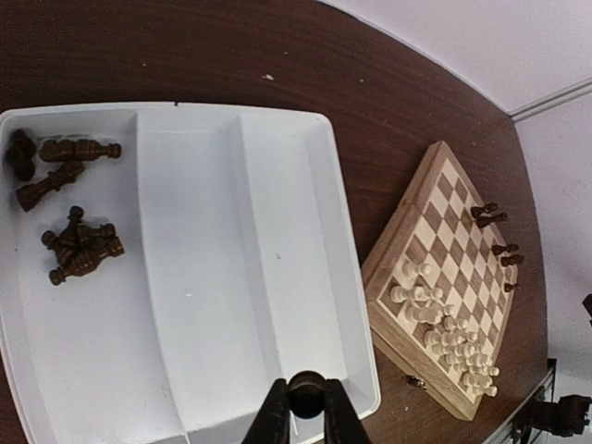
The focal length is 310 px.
Prompt: Who's closer to the camera, pixel (486,70) or pixel (269,300)? Reply in plain English.
Response: It's pixel (269,300).

Prompt: For this image, determine the depth of pixel (452,243). Use centimetres. Reply in plain English.
Response: It's about 36.3 cm away.

Prompt: Find the depth of pixel (554,372). Use centimetres. Reply in plain English.
Response: The depth is 60.3 cm.

